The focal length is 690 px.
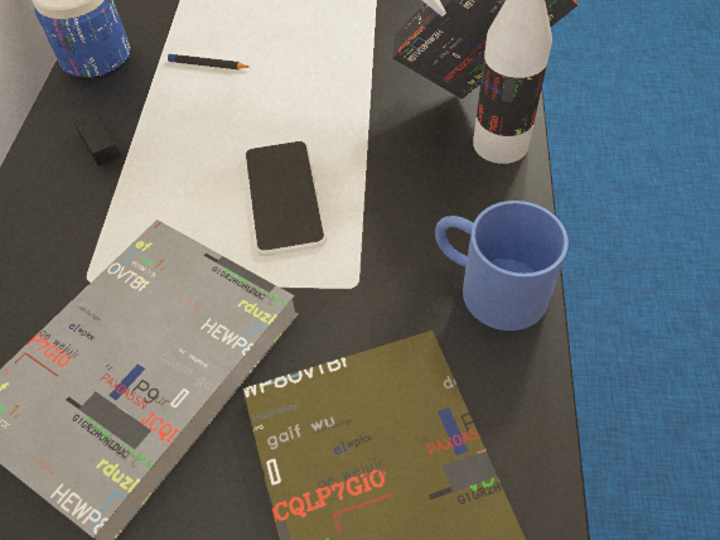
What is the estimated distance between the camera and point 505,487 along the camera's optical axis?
1.773 ft

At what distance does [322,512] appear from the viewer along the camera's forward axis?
516mm

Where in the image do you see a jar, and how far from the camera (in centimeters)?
[81, 22], 77.6 centimeters

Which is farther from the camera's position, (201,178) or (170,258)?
(201,178)

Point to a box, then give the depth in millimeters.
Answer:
(469, 20), 681 millimeters

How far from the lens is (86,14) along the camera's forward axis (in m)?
0.777

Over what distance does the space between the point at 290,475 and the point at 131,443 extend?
125mm

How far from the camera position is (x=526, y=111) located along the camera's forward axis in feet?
2.229

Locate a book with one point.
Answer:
(127, 377)

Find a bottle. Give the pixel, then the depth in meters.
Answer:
[515,64], 0.630 meters

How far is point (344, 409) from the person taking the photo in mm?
561

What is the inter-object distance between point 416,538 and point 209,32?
2.192 ft

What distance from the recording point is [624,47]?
1971 mm

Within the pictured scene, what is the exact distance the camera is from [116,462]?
1.741 feet

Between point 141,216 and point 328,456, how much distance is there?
33.0cm

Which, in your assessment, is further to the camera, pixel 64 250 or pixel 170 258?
pixel 64 250

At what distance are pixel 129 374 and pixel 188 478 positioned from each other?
9.8 cm

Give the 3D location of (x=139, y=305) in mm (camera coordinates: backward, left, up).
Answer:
(-611, 193, -31)

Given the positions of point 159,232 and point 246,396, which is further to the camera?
point 159,232

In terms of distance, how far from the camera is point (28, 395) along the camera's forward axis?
56.5 cm

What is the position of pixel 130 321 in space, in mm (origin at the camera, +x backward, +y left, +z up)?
(-602, 198, -44)
